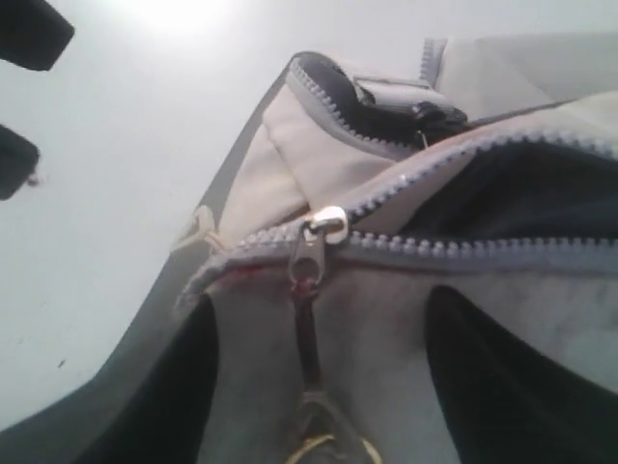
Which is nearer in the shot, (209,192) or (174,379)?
(174,379)

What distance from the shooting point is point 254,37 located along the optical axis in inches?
13.40

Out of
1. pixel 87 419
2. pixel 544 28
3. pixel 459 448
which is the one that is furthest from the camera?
pixel 544 28

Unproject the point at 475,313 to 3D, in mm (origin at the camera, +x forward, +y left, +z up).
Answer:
(100, -35, -21)

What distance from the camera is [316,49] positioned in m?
0.322

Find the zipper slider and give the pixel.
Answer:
(324, 224)

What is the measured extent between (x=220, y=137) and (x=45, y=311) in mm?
149

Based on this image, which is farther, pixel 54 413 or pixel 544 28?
pixel 544 28

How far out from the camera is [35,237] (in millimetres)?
317

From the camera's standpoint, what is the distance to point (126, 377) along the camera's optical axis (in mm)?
82

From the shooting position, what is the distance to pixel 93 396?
7.7cm

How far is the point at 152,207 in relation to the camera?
300mm

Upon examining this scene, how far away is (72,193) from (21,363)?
110 millimetres

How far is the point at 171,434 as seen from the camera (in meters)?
0.089

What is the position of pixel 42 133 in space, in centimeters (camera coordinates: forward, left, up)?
(35.0, 19.3, 5.6)

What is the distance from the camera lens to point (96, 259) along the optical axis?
0.969ft

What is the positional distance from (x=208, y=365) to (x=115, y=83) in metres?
0.299

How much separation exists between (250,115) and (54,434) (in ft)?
0.864
